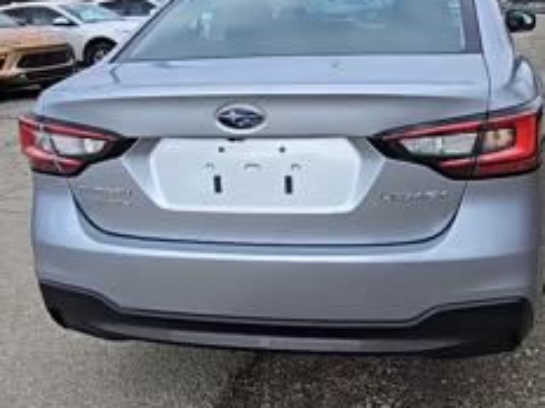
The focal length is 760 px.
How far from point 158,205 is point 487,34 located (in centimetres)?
125

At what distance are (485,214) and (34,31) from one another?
37.3ft

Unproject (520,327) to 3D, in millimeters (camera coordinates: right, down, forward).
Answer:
(706, 350, 2086)

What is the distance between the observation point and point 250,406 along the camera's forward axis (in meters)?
2.69

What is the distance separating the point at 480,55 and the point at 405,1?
1.97 ft

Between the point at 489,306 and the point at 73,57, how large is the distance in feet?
38.6

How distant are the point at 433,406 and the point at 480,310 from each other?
657 millimetres

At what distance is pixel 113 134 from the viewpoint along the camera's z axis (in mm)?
2285

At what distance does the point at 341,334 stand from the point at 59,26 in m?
13.4

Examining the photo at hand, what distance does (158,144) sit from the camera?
2.24 meters

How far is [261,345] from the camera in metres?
2.22

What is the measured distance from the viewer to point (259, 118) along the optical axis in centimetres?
210

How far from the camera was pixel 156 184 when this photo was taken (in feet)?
7.39

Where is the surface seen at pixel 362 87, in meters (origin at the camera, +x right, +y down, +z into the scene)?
(0.25, -0.32, 2.06)

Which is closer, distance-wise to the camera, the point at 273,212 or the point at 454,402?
the point at 273,212

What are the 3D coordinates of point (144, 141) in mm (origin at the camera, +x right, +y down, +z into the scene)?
(-358, -178, 2256)

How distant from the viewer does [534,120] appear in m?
2.05

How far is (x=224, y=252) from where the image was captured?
7.12 ft

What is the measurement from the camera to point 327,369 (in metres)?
2.87
